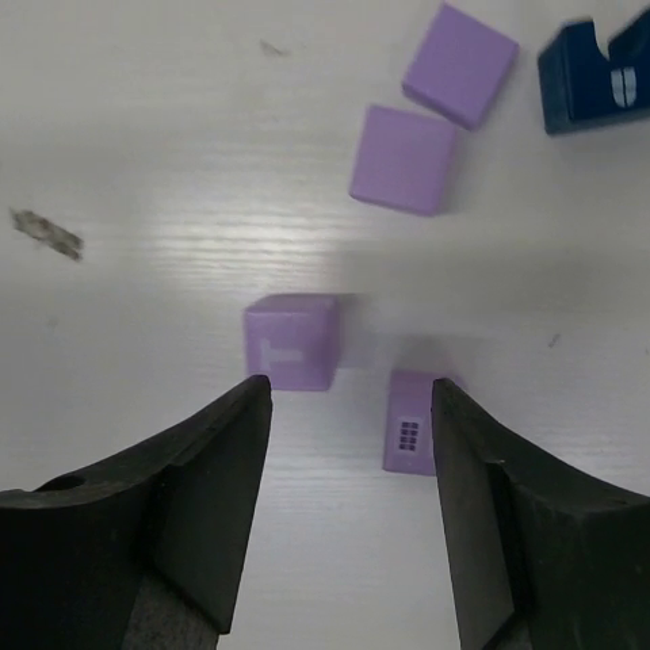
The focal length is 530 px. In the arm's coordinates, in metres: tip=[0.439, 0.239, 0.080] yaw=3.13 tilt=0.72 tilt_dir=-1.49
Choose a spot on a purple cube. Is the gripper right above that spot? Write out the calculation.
Purple cube: pixel (409, 393)
Where the gripper would land: (369, 344)
Offset right in the image: about 0.016 m
Offset up in the image: about -0.016 m
Image right, in the arm's axes = (cos(yaw), sin(yaw)) = (cos(3.13), sin(3.13)) = (-1.000, 0.012)
Image up, in the arm's axes = (-sin(yaw), cos(yaw)) = (-0.012, -1.000)
Move = offset right * image right + offset up * image up = 0.016 * (-1.000, 0.012) + (-0.016) * (-0.012, -1.000) = (-0.016, 0.016) m
Target = tip + move = (0.439, 0.239) + (-0.016, 0.016) = (0.423, 0.255) m
Length of the move = sqrt((-0.016)^2 + 0.016^2) = 0.023 m
Lined up (within 0.02 m)? 0.023 >= 0.02, so no
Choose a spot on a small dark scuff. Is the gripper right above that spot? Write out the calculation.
Small dark scuff: pixel (30, 224)
Where the gripper would land: (369, 344)
Offset right in the image: about -0.136 m
Offset up in the image: about 0.047 m
Image right, in the arm's axes = (cos(yaw), sin(yaw)) = (cos(3.13), sin(3.13)) = (-1.000, 0.012)
Image up, in the arm's axes = (-sin(yaw), cos(yaw)) = (-0.012, -1.000)
Move = offset right * image right + offset up * image up = -0.136 * (-1.000, 0.012) + 0.047 * (-0.012, -1.000) = (0.135, -0.049) m
Target = tip + move = (0.439, 0.239) + (0.135, -0.049) = (0.574, 0.190) m
Length of the move = sqrt(0.135^2 + (-0.049)^2) = 0.144 m
Lined up (within 0.02 m)? 0.144 >= 0.02, so no
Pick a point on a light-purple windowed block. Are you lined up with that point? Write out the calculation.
Light-purple windowed block: pixel (461, 67)
Where the gripper would land: (369, 344)
Offset right in the image: about 0.032 m
Offset up in the image: about 0.098 m
Image right, in the arm's axes = (cos(yaw), sin(yaw)) = (cos(3.13), sin(3.13)) = (-1.000, 0.012)
Image up, in the arm's axes = (-sin(yaw), cos(yaw)) = (-0.012, -1.000)
Move = offset right * image right + offset up * image up = 0.032 * (-1.000, 0.012) + 0.098 * (-0.012, -1.000) = (-0.033, -0.098) m
Target = tip + move = (0.439, 0.239) + (-0.033, -0.098) = (0.406, 0.141) m
Length of the move = sqrt((-0.033)^2 + (-0.098)^2) = 0.103 m
Lined up (within 0.02 m)? 0.103 >= 0.02, so no
